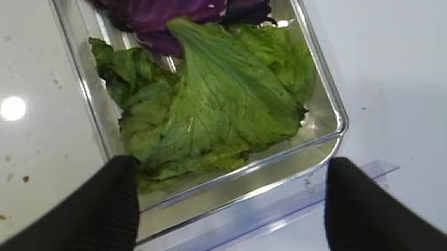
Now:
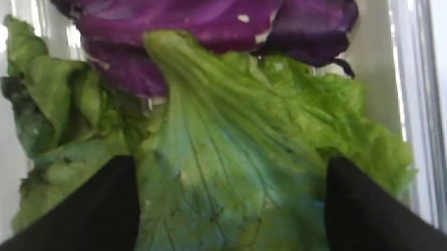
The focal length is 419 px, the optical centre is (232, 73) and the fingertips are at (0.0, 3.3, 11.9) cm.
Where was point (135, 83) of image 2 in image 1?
[166, 50]
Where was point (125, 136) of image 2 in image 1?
[167, 81]
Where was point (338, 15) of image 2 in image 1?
out of view
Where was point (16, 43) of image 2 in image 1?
[97, 50]
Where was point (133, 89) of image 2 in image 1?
[165, 53]
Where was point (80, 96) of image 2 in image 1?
[139, 67]
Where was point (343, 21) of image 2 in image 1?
out of view
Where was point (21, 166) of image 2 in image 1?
[115, 113]
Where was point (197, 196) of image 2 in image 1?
[210, 99]
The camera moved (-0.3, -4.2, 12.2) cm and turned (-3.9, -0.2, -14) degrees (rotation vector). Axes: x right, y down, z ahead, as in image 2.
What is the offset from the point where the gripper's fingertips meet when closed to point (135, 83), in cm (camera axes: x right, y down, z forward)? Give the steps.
In image 1: (166, 50)
Lens distortion: small
With the camera's turn undone = (166, 50) rotated by (3.9, 0.2, 14) degrees = (178, 6)
Parallax in y = 6 − 83 = -77 px
Pixels from centre = 6 − 73 = -67 px
Depth = (focal length × move down − pixels from centre × move ahead) ÷ parallax = (419 × (-4.2) − (-67) × 12.2) ÷ (-77) = (-1759.8 − (-817.4)) ÷ (-77) = -942.4 ÷ (-77) = 12.2 cm
Right of the camera = (x − centre x) × depth ÷ focal length = (135 − 232) × 12.2 ÷ 419 = -2.8 cm
Down from the camera = (y − centre y) × depth ÷ focal length = (83 − 73) × 12.2 ÷ 419 = 0.3 cm
Offset = (right, down, depth) − fingertips = (-2.8, 0.3, 12.2) − (0.0, 3.3, 11.9) = (-2.8, -3.0, 0.3) cm
Between the fingers? no
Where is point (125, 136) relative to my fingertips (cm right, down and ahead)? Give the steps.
In image 1: (167, 81)
Lens distortion: small
With the camera's turn undone = (167, 81) rotated by (3.9, 0.2, 14) degrees = (172, 37)
Parallax in y = 37 − 136 = -99 px
Pixels from centre = 37 − 73 = -36 px
Depth = (focal length × move down − pixels from centre × move ahead) ÷ parallax = (419 × (-4.2) − (-36) × 12.2) ÷ (-99) = (-1759.8 − (-439.2)) ÷ (-99) = -1320.6 ÷ (-99) = 13.3 cm
Right of the camera = (x − centre x) × depth ÷ focal length = (125 − 232) × 13.3 ÷ 419 = -3.4 cm
Down from the camera = (y − centre y) × depth ÷ focal length = (136 − 73) × 13.3 ÷ 419 = 2.0 cm
Offset = (right, down, depth) − fingertips = (-3.4, 2.0, 13.3) − (0.0, 3.3, 11.9) = (-3.4, -1.3, 1.4) cm
Between the fingers? no
